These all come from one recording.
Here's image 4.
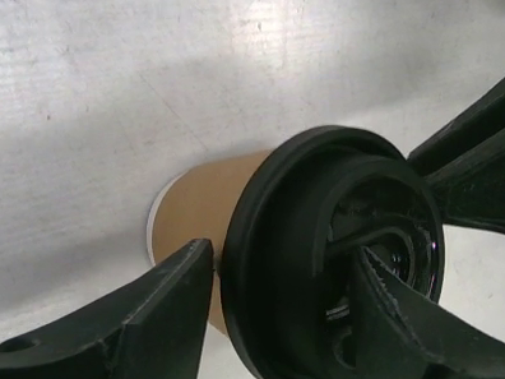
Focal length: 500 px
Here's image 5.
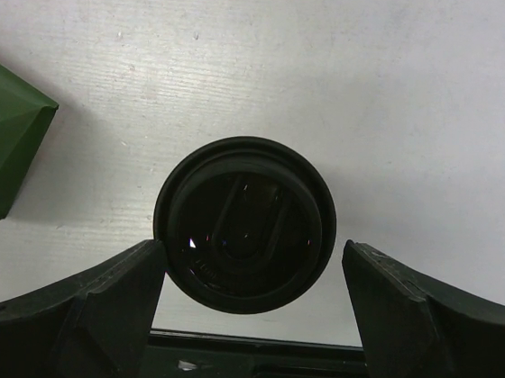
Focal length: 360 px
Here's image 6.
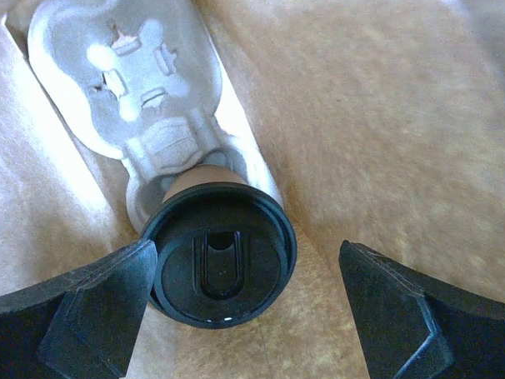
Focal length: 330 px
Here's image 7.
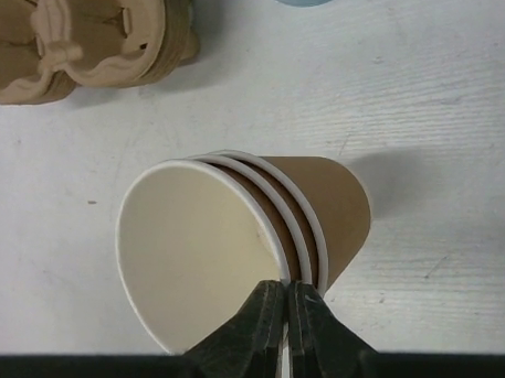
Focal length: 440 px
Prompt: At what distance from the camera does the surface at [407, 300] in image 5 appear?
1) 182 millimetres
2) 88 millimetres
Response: 2) 88 millimetres

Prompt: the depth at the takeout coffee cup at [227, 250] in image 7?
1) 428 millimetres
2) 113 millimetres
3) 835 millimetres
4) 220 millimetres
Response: 4) 220 millimetres

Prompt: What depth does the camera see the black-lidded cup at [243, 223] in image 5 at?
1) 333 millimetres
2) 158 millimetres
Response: 2) 158 millimetres

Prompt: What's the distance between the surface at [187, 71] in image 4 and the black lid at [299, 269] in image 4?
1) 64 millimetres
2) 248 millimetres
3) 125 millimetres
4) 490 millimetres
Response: 3) 125 millimetres

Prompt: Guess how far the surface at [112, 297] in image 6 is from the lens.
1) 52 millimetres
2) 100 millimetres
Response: 2) 100 millimetres

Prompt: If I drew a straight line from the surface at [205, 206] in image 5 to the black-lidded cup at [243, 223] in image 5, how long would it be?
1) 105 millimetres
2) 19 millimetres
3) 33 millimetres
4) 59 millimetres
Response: 2) 19 millimetres

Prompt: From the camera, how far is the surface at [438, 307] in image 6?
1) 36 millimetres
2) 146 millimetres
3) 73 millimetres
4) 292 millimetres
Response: 3) 73 millimetres

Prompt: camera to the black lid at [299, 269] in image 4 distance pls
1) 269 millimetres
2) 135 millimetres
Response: 2) 135 millimetres

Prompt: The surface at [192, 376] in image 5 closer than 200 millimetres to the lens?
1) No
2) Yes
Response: 1) No

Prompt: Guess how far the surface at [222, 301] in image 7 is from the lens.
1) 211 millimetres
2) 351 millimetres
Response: 1) 211 millimetres

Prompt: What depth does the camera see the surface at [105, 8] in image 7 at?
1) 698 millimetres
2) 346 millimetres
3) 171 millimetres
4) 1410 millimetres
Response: 2) 346 millimetres

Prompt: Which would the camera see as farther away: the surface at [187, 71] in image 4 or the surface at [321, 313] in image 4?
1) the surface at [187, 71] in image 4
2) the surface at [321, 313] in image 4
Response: 1) the surface at [187, 71] in image 4

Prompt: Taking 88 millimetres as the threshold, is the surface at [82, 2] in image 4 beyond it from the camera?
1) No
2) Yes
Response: 2) Yes

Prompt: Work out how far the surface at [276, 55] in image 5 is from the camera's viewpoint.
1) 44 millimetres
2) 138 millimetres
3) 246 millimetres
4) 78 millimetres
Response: 3) 246 millimetres

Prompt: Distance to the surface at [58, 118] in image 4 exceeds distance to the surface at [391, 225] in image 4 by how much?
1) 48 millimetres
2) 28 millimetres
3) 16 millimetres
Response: 1) 48 millimetres

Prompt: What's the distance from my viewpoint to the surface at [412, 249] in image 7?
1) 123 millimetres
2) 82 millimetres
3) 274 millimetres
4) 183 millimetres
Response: 3) 274 millimetres

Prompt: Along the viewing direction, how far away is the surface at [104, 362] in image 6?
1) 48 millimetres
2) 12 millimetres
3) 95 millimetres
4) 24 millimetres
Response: 3) 95 millimetres

